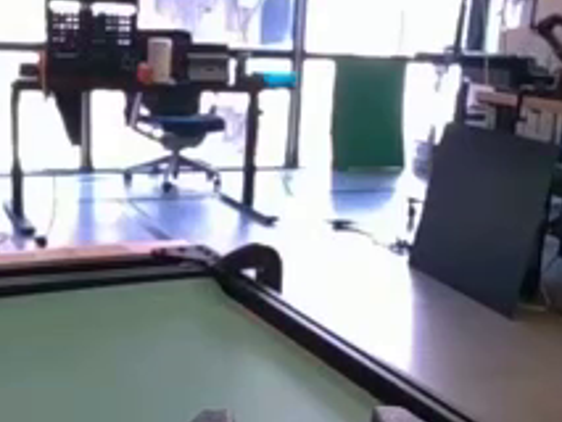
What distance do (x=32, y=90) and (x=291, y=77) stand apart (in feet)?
4.408

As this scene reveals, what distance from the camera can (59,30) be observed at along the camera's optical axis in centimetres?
348.1

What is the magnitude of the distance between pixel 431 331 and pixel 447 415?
2.454 m

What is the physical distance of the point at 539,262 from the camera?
3469 millimetres

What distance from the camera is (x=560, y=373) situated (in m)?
2.635

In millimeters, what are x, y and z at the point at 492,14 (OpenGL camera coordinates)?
(1074, 991, -4607)

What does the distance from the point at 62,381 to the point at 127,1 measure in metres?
3.160

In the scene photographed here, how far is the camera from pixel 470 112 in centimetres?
366.0

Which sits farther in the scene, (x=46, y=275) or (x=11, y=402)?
(x=46, y=275)

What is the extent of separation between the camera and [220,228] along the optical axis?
365.7cm

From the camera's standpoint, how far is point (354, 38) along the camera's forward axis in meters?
4.636

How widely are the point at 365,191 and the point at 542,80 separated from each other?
1.228m

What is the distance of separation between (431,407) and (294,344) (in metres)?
0.150

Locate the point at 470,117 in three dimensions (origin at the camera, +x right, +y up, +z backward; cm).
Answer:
(78.6, 37.9, -369.5)

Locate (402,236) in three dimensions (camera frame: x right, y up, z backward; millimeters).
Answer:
(544, -123, -3938)

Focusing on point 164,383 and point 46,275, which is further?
point 46,275

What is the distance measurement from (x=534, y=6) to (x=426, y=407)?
424.1cm

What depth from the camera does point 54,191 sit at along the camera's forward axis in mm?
3976

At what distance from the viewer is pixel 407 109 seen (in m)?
4.517

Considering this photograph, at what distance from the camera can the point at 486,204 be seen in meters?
3.364
